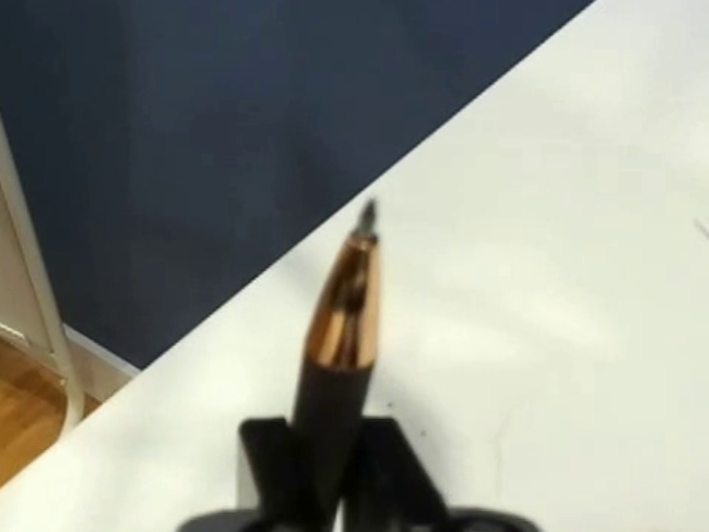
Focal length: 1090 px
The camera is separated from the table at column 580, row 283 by 33.9 centimeters.
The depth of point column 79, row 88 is 101.4 centimeters.
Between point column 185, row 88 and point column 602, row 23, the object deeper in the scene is point column 185, row 88.
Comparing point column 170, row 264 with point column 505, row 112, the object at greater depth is point column 170, row 264.
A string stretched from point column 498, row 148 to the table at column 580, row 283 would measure 7.0 centimeters.
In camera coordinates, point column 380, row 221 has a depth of 35.4 centimeters.
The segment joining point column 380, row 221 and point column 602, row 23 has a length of 15.9 centimeters.
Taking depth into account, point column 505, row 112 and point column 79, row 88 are 68.9 centimeters apart.
